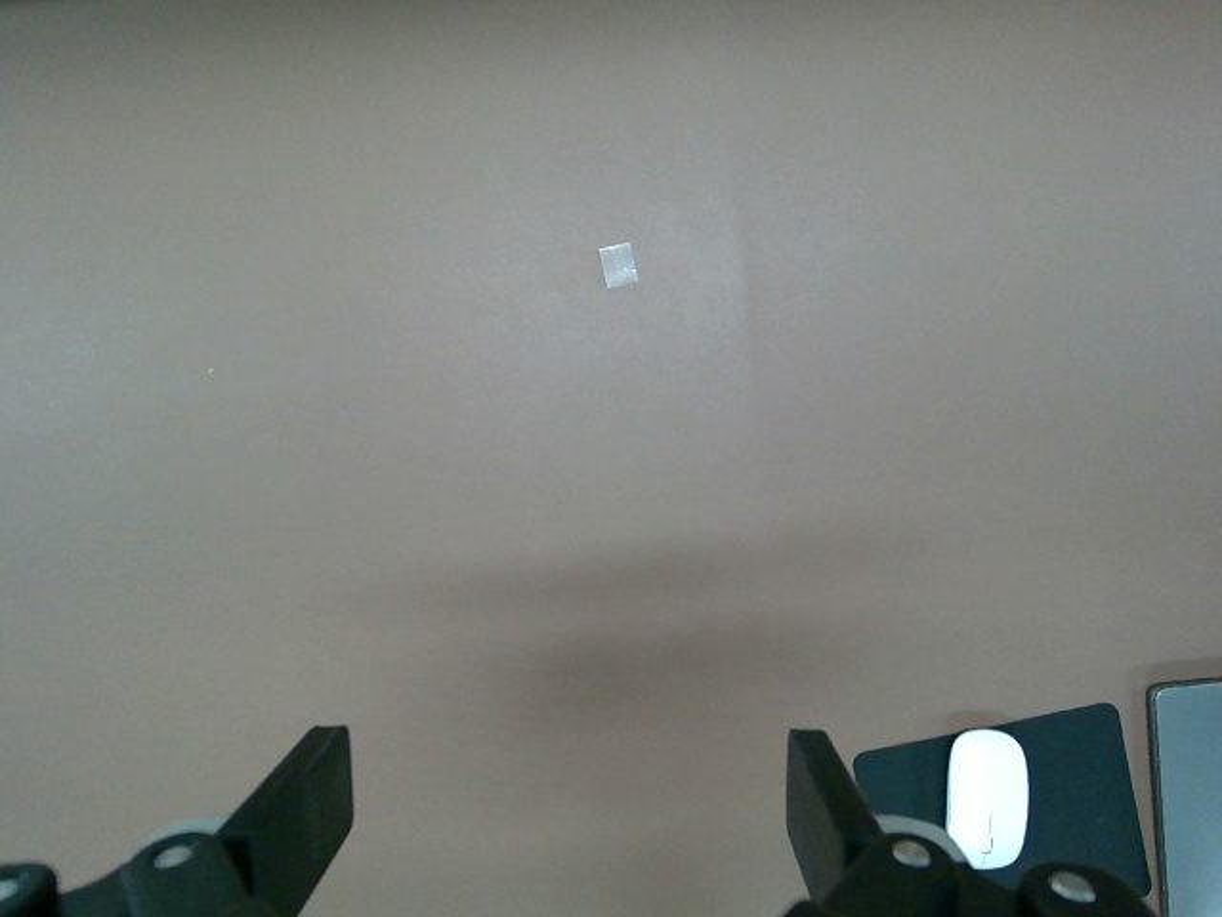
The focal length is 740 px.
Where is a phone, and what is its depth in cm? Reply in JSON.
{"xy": [1186, 707], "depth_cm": 55.1}
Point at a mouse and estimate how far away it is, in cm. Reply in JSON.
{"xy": [986, 778], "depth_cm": 54.7}
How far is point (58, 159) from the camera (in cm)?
55.2
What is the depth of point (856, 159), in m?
0.526
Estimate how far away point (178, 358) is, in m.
0.567
